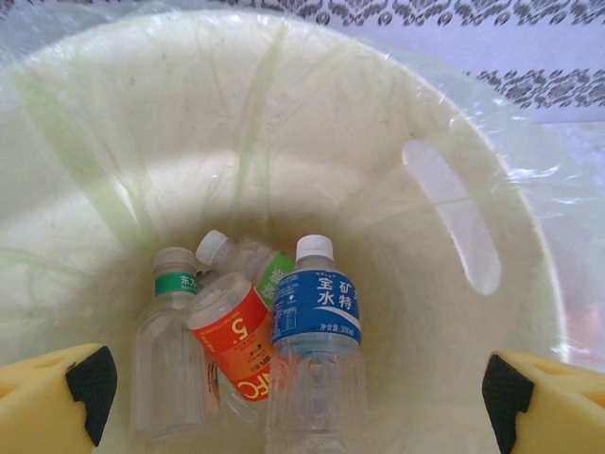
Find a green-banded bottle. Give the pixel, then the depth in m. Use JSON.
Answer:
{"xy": [175, 284], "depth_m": 0.327}

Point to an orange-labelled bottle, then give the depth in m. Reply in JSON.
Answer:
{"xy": [233, 336], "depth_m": 0.266}

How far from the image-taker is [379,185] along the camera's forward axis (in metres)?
0.228

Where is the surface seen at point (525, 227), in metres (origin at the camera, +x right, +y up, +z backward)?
(0.092, 0.001, -0.148)

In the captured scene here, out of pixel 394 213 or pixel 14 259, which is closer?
pixel 14 259

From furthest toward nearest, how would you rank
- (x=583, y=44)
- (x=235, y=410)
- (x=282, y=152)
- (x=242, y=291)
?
(x=583, y=44) > (x=235, y=410) > (x=242, y=291) > (x=282, y=152)

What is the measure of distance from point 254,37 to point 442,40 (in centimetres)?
27.6

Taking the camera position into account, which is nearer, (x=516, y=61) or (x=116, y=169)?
(x=116, y=169)

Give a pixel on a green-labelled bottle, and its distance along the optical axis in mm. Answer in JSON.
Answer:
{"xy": [271, 274], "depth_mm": 318}

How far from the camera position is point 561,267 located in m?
0.136

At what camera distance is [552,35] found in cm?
38.7

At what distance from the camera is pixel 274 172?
0.903ft

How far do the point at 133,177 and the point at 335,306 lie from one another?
15.4cm

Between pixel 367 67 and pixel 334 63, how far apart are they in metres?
0.018

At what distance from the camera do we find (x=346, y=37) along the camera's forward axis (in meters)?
0.175

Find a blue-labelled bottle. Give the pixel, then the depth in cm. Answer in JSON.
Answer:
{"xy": [318, 307], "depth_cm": 21.8}

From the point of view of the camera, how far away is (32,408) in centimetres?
6.7

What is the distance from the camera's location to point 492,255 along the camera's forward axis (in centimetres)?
17.1

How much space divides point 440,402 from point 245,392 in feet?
0.470

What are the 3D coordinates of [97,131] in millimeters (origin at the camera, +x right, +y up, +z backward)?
(-109, 54, -202)

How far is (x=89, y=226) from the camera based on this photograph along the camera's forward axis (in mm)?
236
